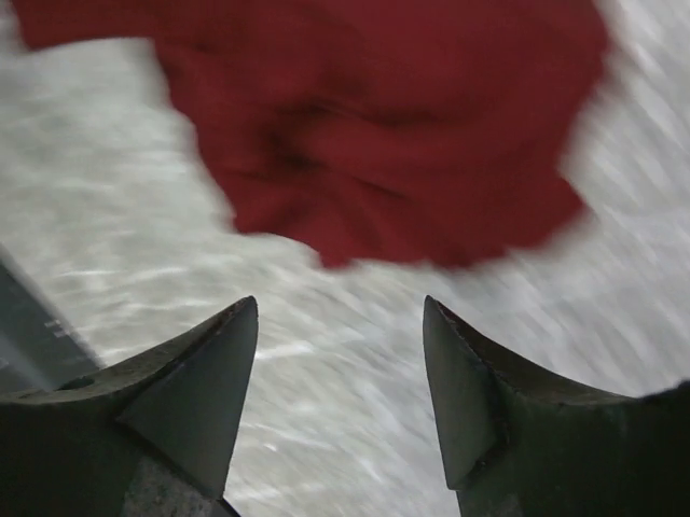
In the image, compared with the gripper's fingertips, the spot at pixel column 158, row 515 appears lower.
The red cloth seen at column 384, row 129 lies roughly 0.10 m from the fingertips.
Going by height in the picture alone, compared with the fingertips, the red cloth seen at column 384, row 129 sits higher.
